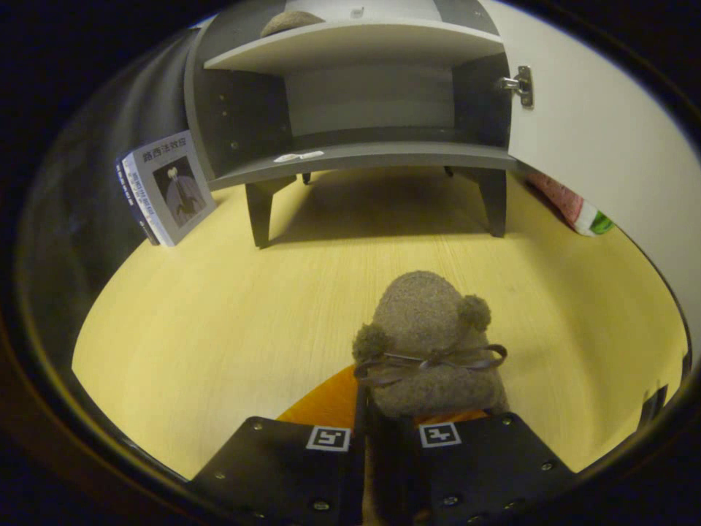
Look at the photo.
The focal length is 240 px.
The z-distance from the camera to the small white sticker at x=294, y=156 is 0.237 meters.
Given point x=548, y=324 and the shoe cabinet at x=358, y=95, the farther one from the lens is the shoe cabinet at x=358, y=95.
The 3D distance between the shoe cabinet at x=358, y=95 and point x=549, y=410 comes to 0.605 meters.
Point x=323, y=178 sits 0.517 meters from the camera.
Relative to the camera, point x=328, y=146 sits at a depth of 0.265 meters.
The distance between the camera and point x=461, y=109 comes out to 0.321 meters.
